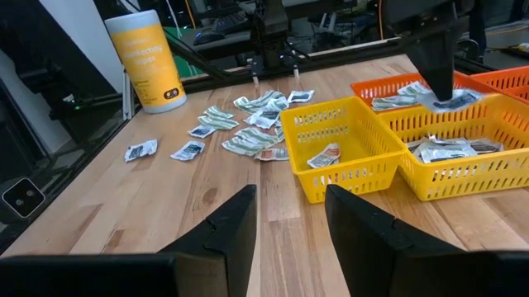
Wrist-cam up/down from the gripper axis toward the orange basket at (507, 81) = up
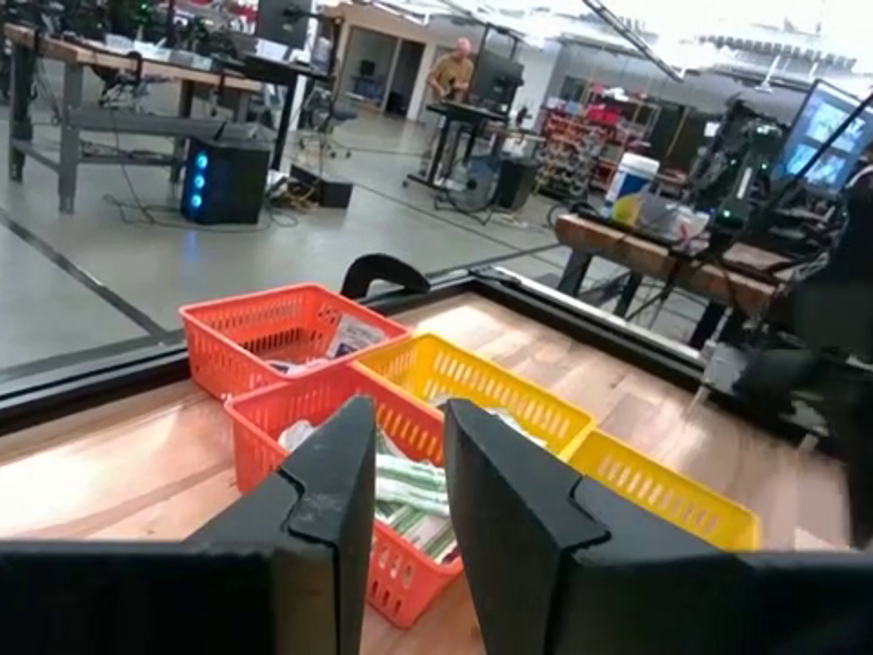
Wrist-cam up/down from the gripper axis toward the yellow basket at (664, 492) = down
